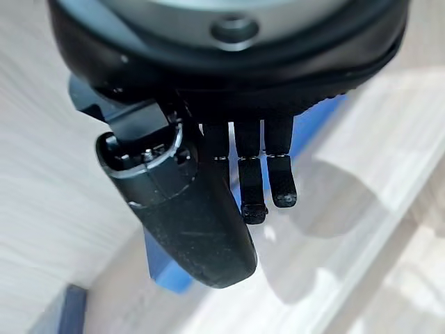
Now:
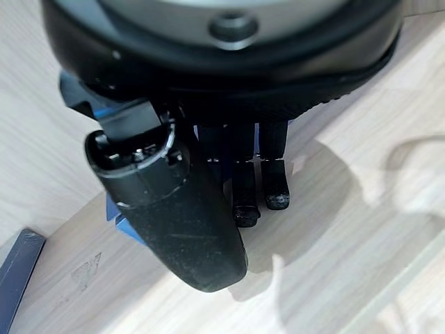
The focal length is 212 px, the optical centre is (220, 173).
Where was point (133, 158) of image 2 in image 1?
on the gripper
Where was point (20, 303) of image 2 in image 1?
out of view
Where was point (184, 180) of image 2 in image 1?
on the gripper
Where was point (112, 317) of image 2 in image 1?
out of view
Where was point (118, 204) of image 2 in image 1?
on the gripper
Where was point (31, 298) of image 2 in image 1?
out of view
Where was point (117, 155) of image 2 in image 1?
on the gripper
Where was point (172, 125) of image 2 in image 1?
on the gripper
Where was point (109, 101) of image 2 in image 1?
on the gripper
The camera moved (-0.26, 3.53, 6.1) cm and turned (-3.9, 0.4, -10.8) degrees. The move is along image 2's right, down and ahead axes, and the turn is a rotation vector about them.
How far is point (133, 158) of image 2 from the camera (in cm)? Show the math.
Same point in image 1: it moves with the camera, so can't triangulate
Depth by eye ≈ 5.4 cm
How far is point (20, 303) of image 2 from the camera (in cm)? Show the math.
Same point in image 1: out of view, so can't triangulate
Depth by eye ≈ 25.1 cm
